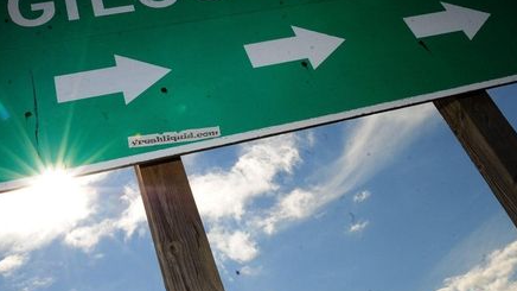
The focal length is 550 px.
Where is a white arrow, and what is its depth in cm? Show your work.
Position in the image: (109, 81)
Opposite edges: (56, 89), (171, 70)
Apparent size = √((171 − 56)² + (89 − 70)²) = 117 px
True size ≈ 31.0 cm
Depth = focal length × true size ÷ apparent size = 550 × 31.0 ÷ 117 = 145.7 cm
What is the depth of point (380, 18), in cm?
177.1
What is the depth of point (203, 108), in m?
1.447
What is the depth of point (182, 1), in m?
1.719
